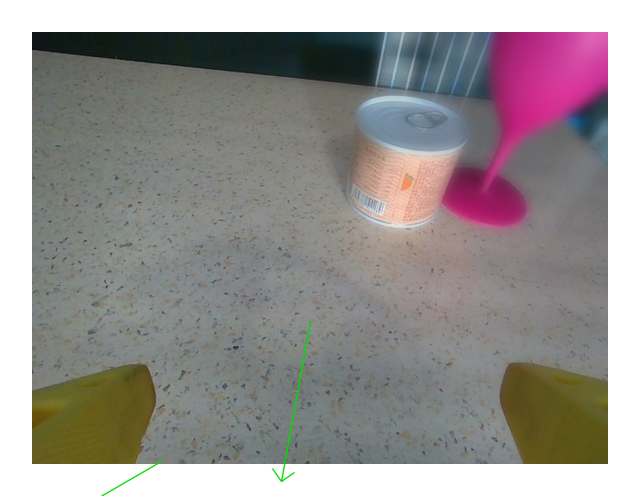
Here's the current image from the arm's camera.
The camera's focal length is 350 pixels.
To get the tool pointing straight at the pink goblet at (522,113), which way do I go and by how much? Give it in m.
0.127 right; 0.053 up
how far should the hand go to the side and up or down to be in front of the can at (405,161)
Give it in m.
0.051 right; 0.026 up
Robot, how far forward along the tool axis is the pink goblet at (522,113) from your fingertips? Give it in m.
0.173
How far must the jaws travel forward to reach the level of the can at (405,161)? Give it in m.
0.155
